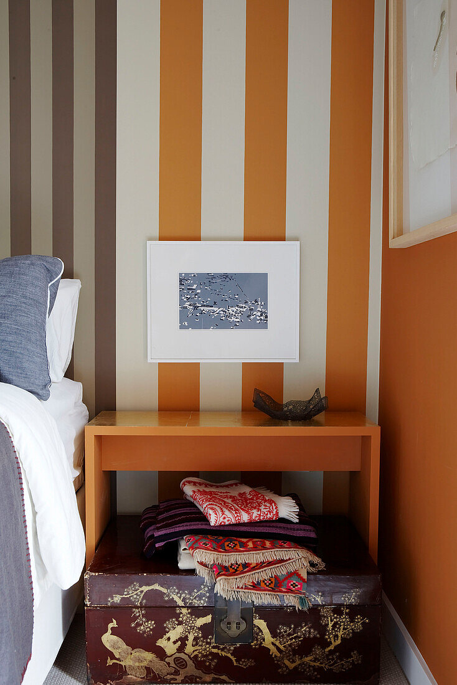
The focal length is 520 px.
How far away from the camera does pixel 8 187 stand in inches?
80.6

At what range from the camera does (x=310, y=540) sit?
1.65 metres

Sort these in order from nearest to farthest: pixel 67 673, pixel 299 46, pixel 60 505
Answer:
pixel 60 505
pixel 67 673
pixel 299 46

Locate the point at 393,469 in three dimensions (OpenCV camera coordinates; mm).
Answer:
(581, 447, 1847)

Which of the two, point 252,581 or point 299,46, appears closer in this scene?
point 252,581

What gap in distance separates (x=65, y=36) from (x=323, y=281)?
1370 mm

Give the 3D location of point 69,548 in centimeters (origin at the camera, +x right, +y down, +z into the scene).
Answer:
(-40, 52, 133)

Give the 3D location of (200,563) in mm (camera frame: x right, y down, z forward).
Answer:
(-83, 661, 1564)

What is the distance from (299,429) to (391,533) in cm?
56

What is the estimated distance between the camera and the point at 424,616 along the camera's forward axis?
1.54 m

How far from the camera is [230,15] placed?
1992 mm

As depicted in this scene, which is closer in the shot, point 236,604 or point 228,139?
point 236,604

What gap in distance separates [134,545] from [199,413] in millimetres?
511

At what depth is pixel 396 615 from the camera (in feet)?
5.86

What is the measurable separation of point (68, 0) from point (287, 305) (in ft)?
4.71

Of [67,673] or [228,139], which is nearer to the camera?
[67,673]

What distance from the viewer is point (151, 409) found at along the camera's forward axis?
2.08 metres

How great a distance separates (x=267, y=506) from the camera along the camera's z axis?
1684 mm

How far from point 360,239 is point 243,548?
4.00 feet

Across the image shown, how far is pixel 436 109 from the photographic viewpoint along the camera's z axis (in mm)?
1358

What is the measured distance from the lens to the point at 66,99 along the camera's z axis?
202 cm

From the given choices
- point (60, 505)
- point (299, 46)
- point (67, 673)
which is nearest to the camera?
point (60, 505)

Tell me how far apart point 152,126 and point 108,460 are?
1268mm
